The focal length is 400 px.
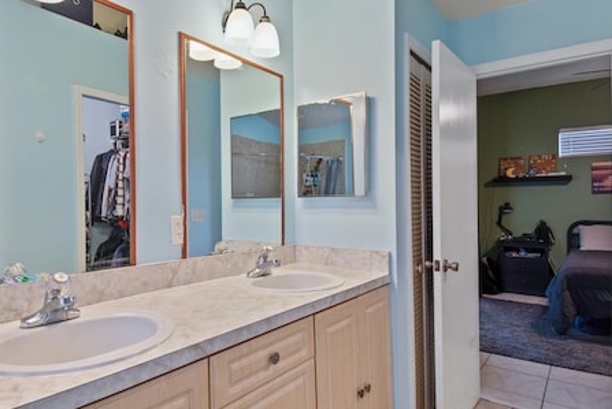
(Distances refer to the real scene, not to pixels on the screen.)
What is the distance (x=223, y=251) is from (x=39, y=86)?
0.97m

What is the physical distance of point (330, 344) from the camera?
1.47 meters

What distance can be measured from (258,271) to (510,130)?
5.02 meters

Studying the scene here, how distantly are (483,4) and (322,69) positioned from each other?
1.10 m

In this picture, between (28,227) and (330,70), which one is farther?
(330,70)

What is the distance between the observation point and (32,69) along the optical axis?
117 cm

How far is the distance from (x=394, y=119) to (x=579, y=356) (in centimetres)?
259

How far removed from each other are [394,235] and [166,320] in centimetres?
115

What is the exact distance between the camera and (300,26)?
7.14 ft

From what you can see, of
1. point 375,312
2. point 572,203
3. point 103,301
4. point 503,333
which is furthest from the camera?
point 572,203

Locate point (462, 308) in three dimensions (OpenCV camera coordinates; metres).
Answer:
(0.82, 0.55, 2.19)

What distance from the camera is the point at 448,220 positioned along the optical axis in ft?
6.49

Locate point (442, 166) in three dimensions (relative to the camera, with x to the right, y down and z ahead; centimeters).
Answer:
(64, -18, 193)

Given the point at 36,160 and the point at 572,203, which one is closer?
the point at 36,160

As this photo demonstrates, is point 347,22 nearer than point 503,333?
Yes

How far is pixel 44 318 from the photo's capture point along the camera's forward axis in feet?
3.45

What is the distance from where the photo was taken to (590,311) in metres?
3.52

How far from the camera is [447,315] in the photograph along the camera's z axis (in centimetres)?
197

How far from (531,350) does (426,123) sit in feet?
7.27

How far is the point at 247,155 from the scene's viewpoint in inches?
77.9

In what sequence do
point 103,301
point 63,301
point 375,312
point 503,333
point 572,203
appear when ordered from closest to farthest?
point 63,301, point 103,301, point 375,312, point 503,333, point 572,203

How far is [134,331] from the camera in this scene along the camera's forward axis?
1152 millimetres

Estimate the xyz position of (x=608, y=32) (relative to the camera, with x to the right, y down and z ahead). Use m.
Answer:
(1.59, -0.91, 2.20)
